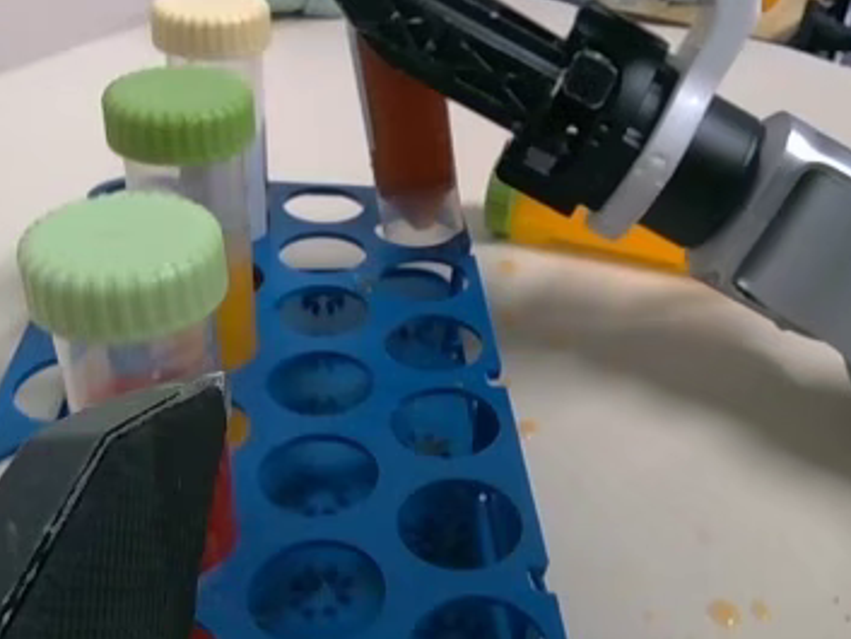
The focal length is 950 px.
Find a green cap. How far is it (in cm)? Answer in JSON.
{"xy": [126, 266], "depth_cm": 15.8}
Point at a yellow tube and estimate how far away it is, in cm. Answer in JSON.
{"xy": [524, 223], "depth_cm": 40.0}
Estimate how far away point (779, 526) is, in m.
0.277
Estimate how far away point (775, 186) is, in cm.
28.7
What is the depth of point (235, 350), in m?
0.251
